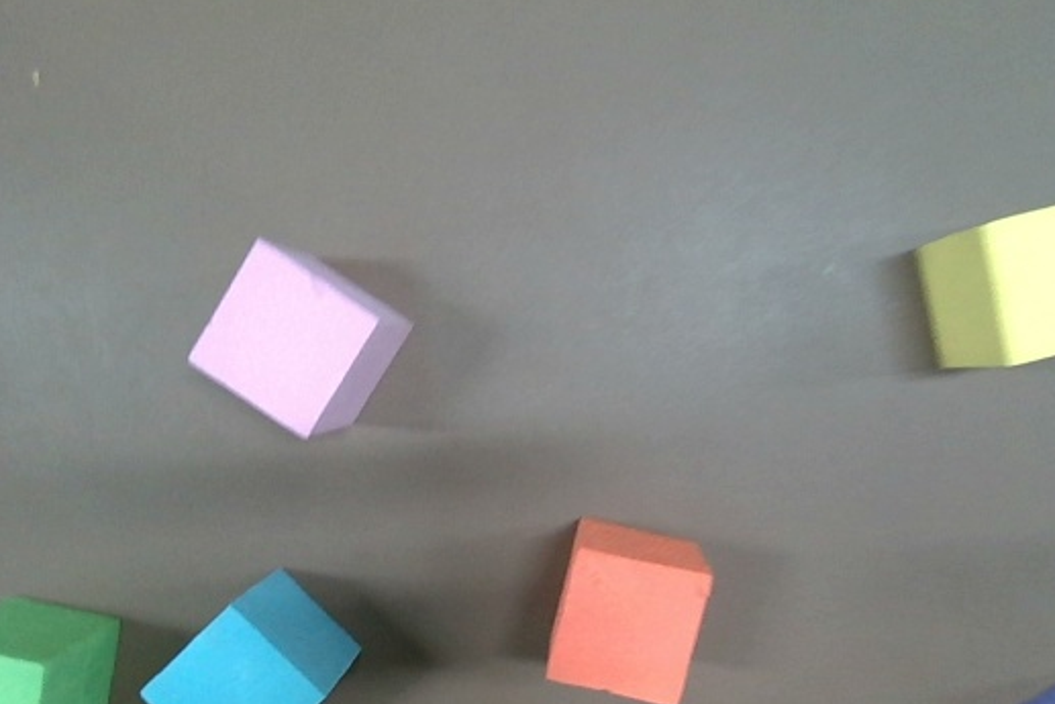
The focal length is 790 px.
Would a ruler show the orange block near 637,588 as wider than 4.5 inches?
no
